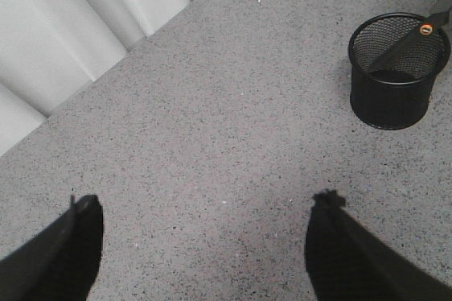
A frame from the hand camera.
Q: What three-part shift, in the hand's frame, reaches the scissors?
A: right: 22.1cm, then up: 3.2cm, then forward: 26.9cm
